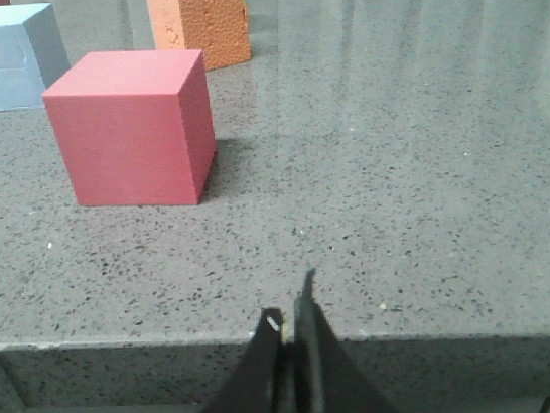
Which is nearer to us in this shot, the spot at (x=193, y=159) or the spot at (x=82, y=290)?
the spot at (x=82, y=290)
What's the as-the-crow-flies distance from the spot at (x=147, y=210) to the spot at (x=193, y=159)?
approx. 35 millimeters
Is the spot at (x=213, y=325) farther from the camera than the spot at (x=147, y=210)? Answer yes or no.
no
